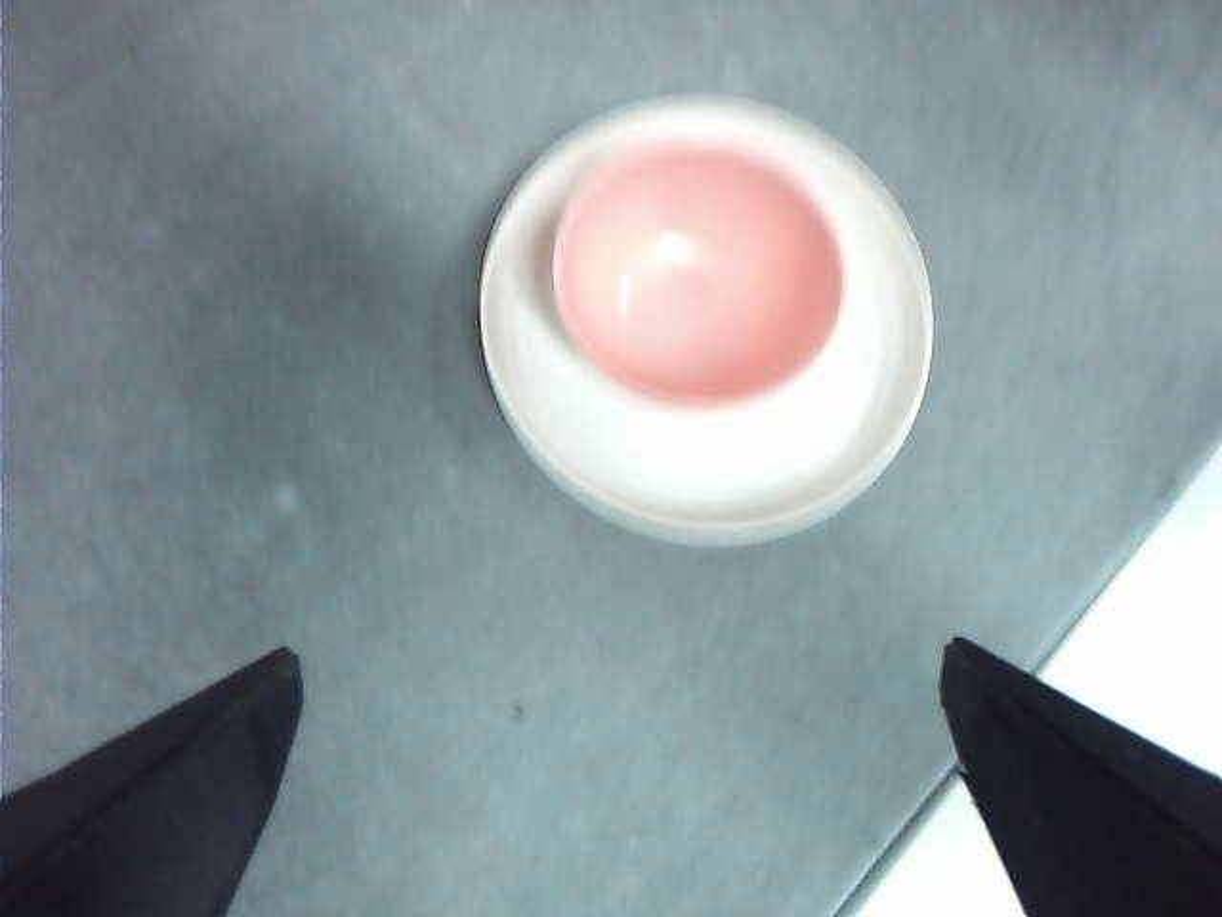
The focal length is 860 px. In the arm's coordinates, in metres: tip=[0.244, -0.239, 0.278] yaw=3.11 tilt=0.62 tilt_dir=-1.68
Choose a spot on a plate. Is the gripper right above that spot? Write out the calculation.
Plate: pixel (764, 480)
Spot straight below the gripper: (595, 680)
Error right in the image ≈ 0.075 m
Error up in the image ≈ 0.087 m
Image right, in the arm's axes = (cos(yaw), sin(yaw)) = (cos(3.11), sin(3.11)) = (-1.000, 0.032)
Image up, in the arm's axes = (-sin(yaw), cos(yaw)) = (-0.032, -1.000)
Move = error right × image right + error up × image up = 0.075 × (-1.000, 0.032) + 0.087 × (-0.032, -1.000) = (-0.078, -0.085) m
Target = tip + move = (0.244, -0.239) + (-0.078, -0.085) = (0.166, -0.324) m
Length of the move = √((-0.078)² + (-0.085)²) = 0.115 m
Lined up (within 0.02 m)? 0.115 ≥ 0.02, so no
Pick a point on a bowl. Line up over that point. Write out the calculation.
Bowl: pixel (697, 268)
Spot straight below the gripper: (595, 680)
Error right in the image ≈ 0.046 m
Error up in the image ≈ 0.188 m
Image right, in the arm's axes = (cos(yaw), sin(yaw)) = (cos(3.11), sin(3.11)) = (-1.000, 0.032)
Image up, in the arm's axes = (-sin(yaw), cos(yaw)) = (-0.032, -1.000)
Move = error right × image right + error up × image up = 0.046 × (-1.000, 0.032) + 0.188 × (-0.032, -1.000) = (-0.052, -0.187) m
Target = tip + move = (0.244, -0.239) + (-0.052, -0.187) = (0.192, -0.426) m
Length of the move = √((-0.052)² + (-0.187)²) = 0.194 m
Lined up to begin with (within 0.02 m)? 0.194 ≥ 0.02, so no
